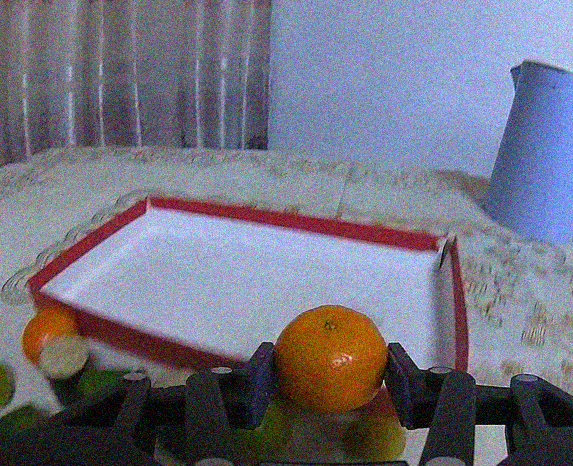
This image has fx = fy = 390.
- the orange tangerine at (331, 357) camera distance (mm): 120
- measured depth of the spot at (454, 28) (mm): 935
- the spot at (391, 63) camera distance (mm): 1086
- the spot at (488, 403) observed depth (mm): 81
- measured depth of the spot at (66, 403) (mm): 195
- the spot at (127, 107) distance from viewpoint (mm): 1016
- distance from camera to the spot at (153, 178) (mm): 574
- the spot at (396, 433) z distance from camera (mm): 173
